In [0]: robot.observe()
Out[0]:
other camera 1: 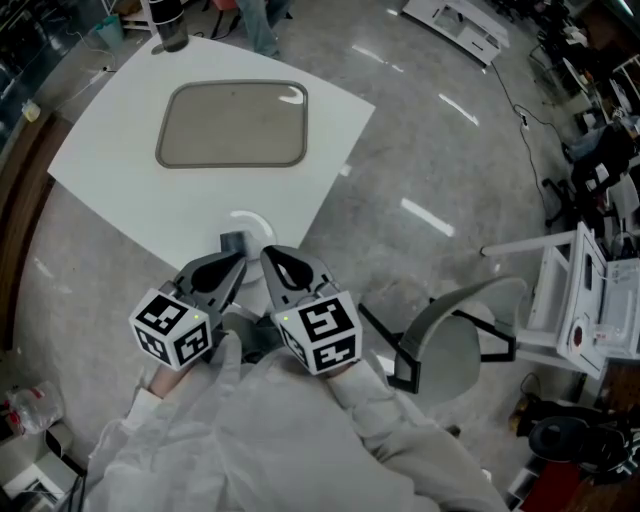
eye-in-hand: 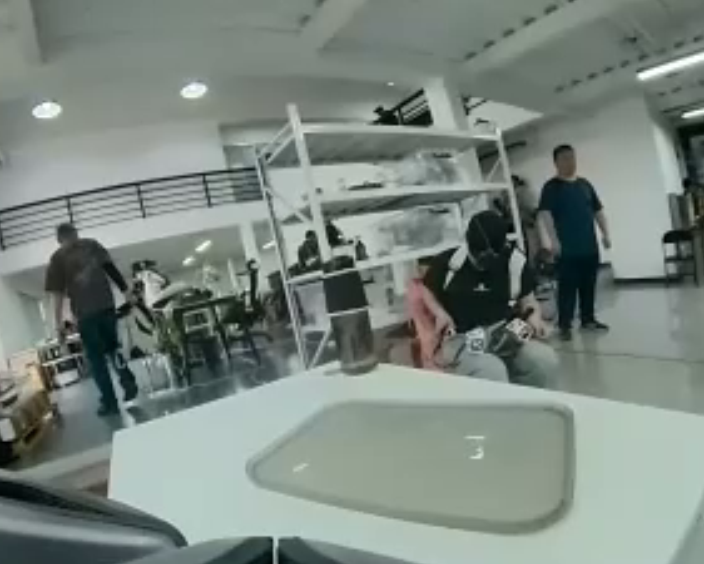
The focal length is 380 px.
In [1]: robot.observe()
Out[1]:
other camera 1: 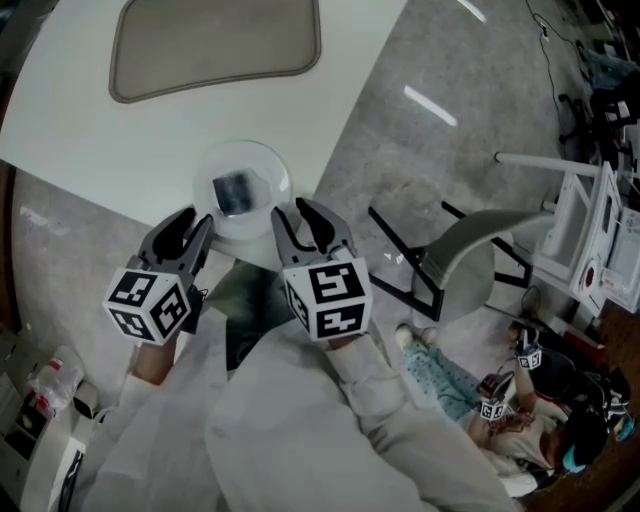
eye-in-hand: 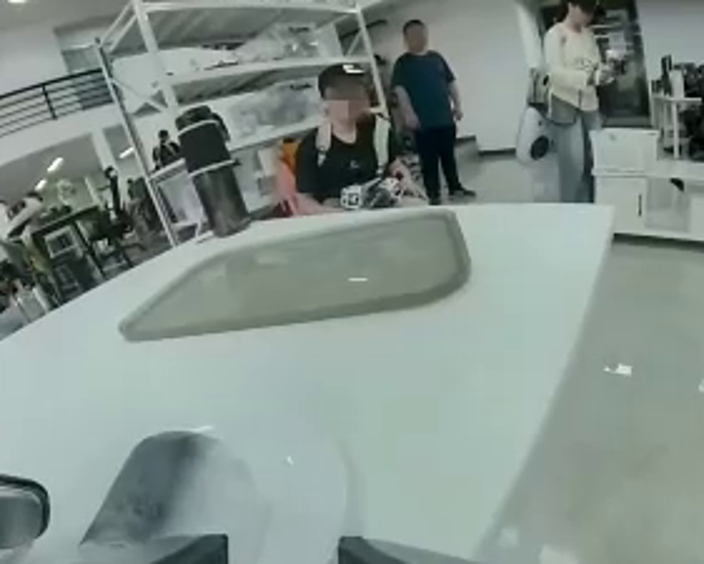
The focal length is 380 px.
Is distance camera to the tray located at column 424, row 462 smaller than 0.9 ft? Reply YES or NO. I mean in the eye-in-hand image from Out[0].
NO
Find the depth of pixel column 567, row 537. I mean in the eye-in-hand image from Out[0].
Pixel column 567, row 537 sits about 0.8 ft away.
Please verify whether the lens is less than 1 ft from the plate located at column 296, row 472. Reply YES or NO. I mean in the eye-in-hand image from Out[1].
YES
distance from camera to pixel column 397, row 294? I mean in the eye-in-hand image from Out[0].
Maybe 8.2 ft.
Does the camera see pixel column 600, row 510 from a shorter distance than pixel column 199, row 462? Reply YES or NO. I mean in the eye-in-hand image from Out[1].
NO
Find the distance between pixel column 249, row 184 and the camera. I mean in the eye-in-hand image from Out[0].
About 24.8 ft from the camera.
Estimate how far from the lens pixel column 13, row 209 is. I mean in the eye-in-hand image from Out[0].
Roughly 18.1 ft from the viewpoint.
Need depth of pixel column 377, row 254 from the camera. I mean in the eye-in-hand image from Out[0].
I'd say 9.1 ft.
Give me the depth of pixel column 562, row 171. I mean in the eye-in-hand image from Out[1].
Around 7.8 ft.
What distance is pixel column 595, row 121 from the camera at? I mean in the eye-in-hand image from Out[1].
7.0 ft, roughly.
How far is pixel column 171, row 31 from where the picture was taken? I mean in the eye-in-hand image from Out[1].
I'd estimate 6.7 ft.
